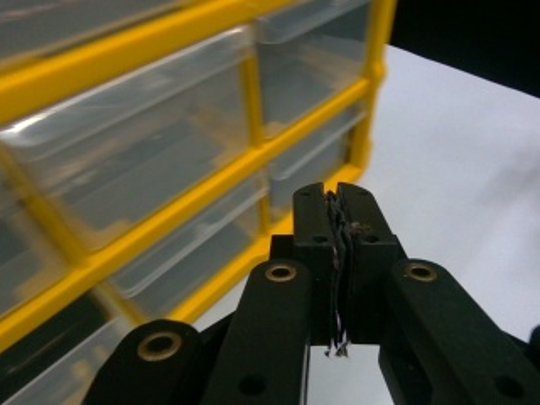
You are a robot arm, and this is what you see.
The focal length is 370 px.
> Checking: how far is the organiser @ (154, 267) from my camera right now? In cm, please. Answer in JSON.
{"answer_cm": 20.6}
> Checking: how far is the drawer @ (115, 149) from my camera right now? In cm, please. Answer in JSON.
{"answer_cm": 16.2}
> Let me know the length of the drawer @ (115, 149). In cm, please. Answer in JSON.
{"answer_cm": 10.9}
